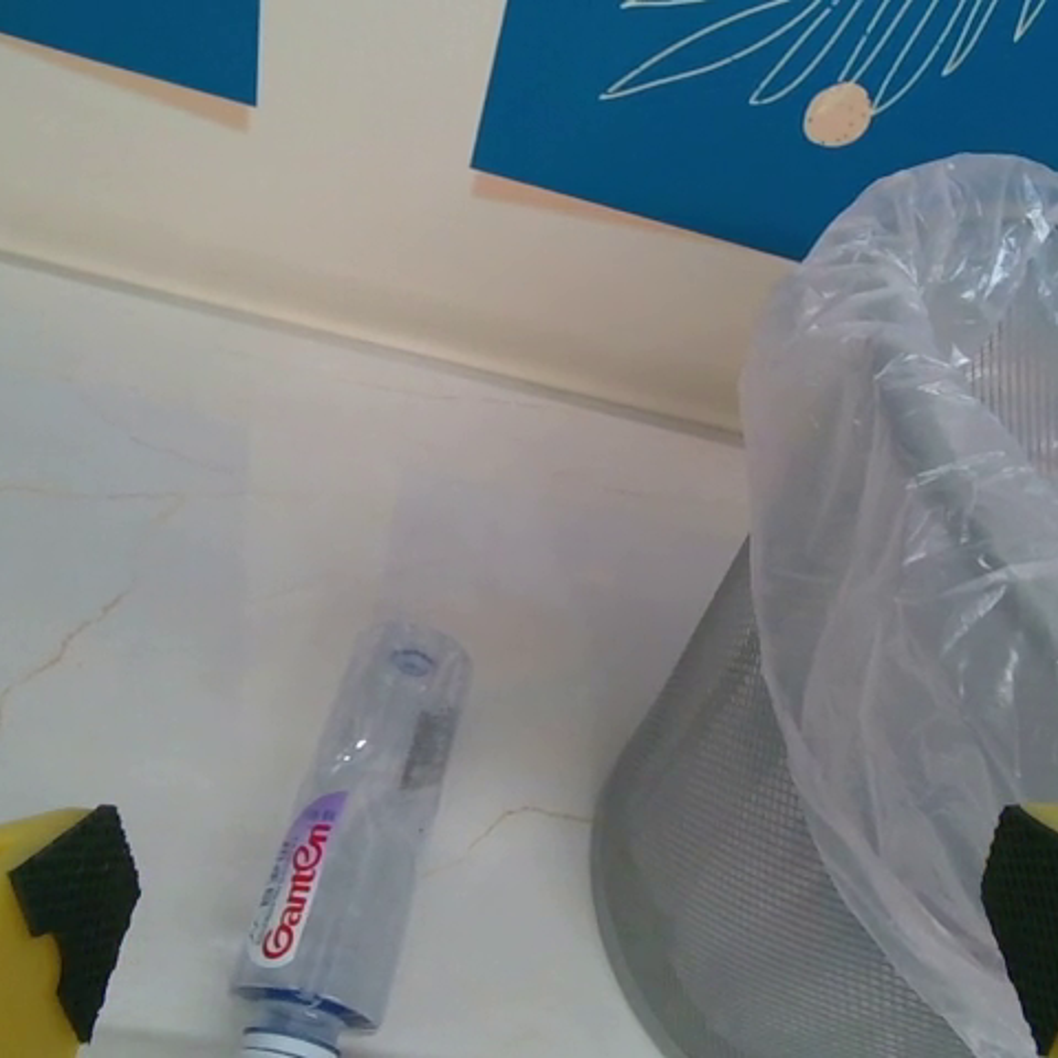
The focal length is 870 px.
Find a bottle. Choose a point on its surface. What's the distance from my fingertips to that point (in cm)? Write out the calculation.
Where the fingertips would meet: pixel (553, 850), depth ~ 9.4 cm
Bottle: pixel (314, 970), depth ~ 28.5 cm
Forward = object depth - fingertip depth = 28.5 - 9.4 = 19.1 cm
Right of the fingertips ~ -7.6 cm
Down from the fingertips ~ 11.2 cm
Straight-line distance = sqrt(forward**2 + right**2 + down**2) = sqrt(19.1**2 + (-7.6)**2 + 11.2**2) = 23.4 cm
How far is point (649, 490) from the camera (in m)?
0.558
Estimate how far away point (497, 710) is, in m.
0.426
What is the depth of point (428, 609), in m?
0.454
